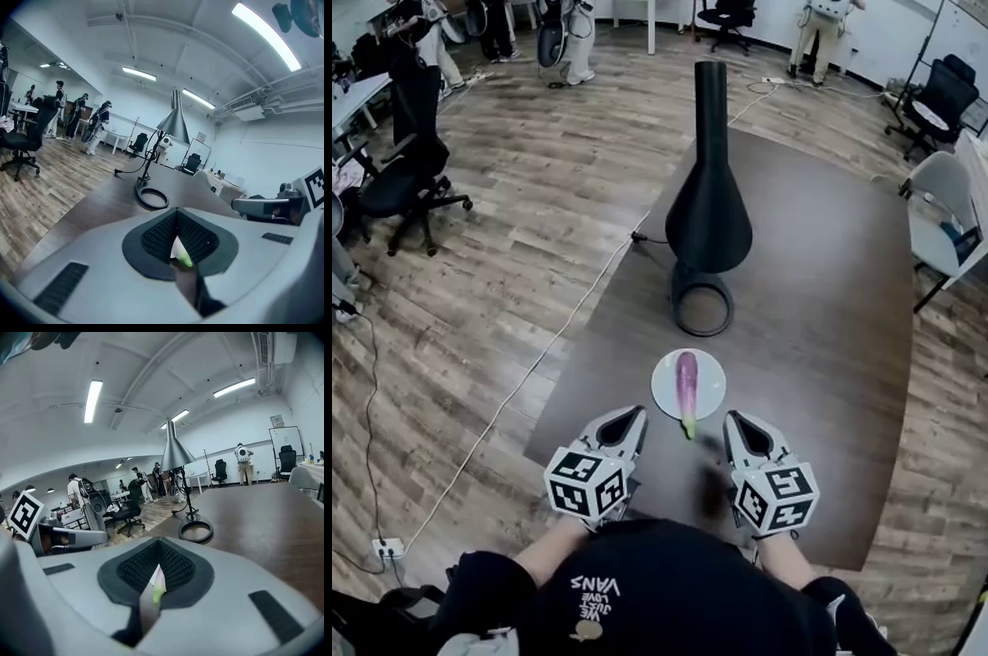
### How far is the point at (x=197, y=195) to the point at (x=173, y=198)?
(1) 0.24m (2) 0.15m
1

### From the camera, how far is the point at (x=173, y=198)?
(1) 0.48m (2) 0.68m
1

### What is the Euclidean distance between the point at (x=160, y=81) and the point at (x=198, y=135)?
(1) 2.90m (2) 1.94m
1

